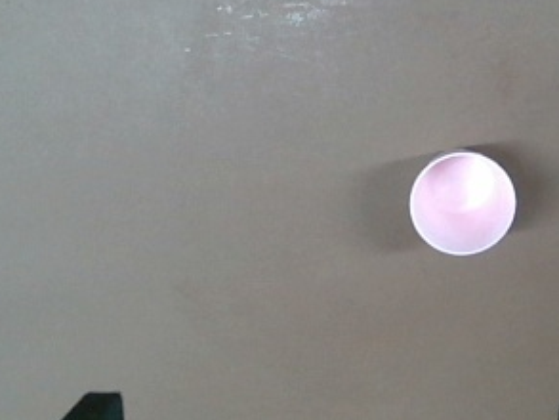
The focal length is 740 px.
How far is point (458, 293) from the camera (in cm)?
63.9
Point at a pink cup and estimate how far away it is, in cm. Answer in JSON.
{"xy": [462, 199], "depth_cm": 61.0}
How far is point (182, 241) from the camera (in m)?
0.64
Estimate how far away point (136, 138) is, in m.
0.62
